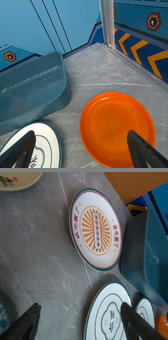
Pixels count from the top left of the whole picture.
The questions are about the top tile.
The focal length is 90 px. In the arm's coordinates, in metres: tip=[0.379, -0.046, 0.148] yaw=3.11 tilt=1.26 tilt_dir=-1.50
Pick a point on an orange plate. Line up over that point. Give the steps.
Orange plate: at (113, 116)
Spot straight below the gripper: (99, 156)
Offset right in the image ≈ 0.044 m
Offset up in the image ≈ 0.071 m
Image right, in the arm's axes = (cos(yaw), sin(yaw)) = (cos(3.11), sin(3.11)) = (-1.000, 0.032)
Image up, in the arm's axes = (-sin(yaw), cos(yaw)) = (-0.032, -1.000)
Move = offset right * image right + offset up * image up = 0.044 * (-1.000, 0.032) + 0.071 * (-0.032, -1.000) = (-0.046, -0.070) m
New position = tip + move = (0.379, -0.046) + (-0.046, -0.070) = (0.333, -0.116) m
Length of the move = sqrt((-0.046)^2 + (-0.070)^2) = 0.084 m
Lined up already (within 0.02 m)? 0.084 >= 0.02, so no
